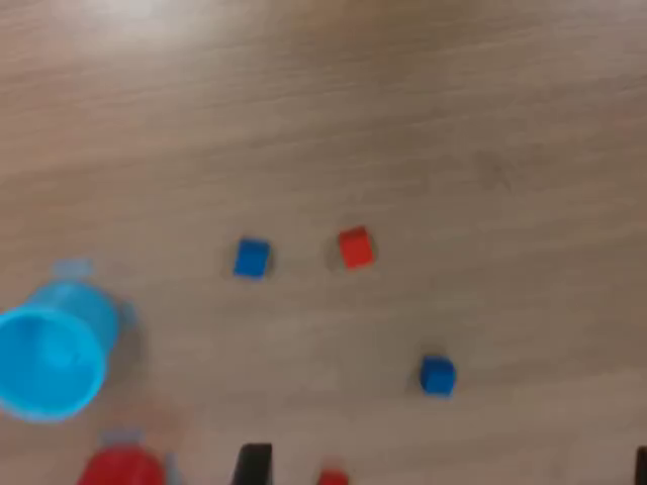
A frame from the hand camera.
Input: From this vantage point, how far off is the blue cup seen at <51, 349>? Tell me briefly.
Output: Close to 56.9cm.
Input: How far away from the viewer does the surface at <447, 307> sit? Tell me briefly.
Output: Estimated at 57.9cm.
Input: what's the real distance the surface at <396, 127> to the blue cup seen at <51, 349>
Tell me briefly.
Output: Just about 36.9cm.
Input: how far is it the surface at <48, 320> to the surface at <129, 453>
Tell me briefly.
Output: Looks like 15.4cm.
Input: Nearer to camera: the surface at <396, 127>, or the surface at <620, 467>? Tell me briefly.
Output: The surface at <396, 127> is closer to the camera.
Input: How far is it from the surface at <217, 160> over to the surface at <594, 210>? Tell me briefly.
Output: 33.4cm
Input: What is the distance between the camera and the surface at <594, 210>? Tell me briefly.
Output: Roughly 55.2cm.
